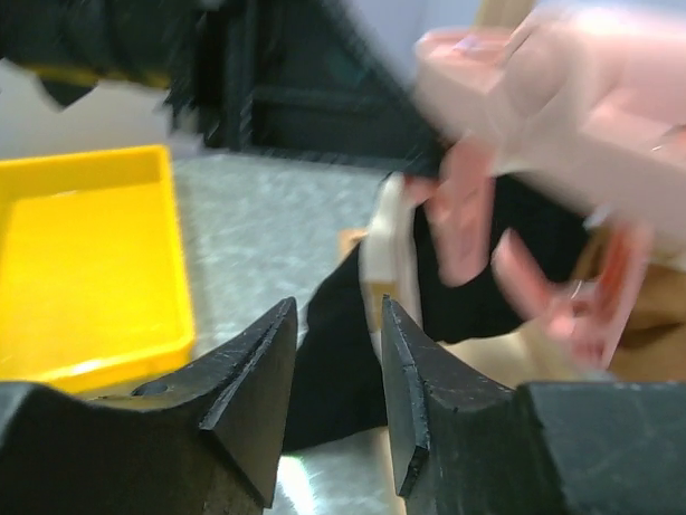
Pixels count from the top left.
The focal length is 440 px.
The depth of the point at (x=241, y=463) is 8.3 centimeters.
As the crow flies, the point at (x=326, y=400) to the point at (x=192, y=297) is 23.3 centimeters.
Seen from the camera, the point at (x=442, y=495) lies at a depth of 6.2 centimeters.
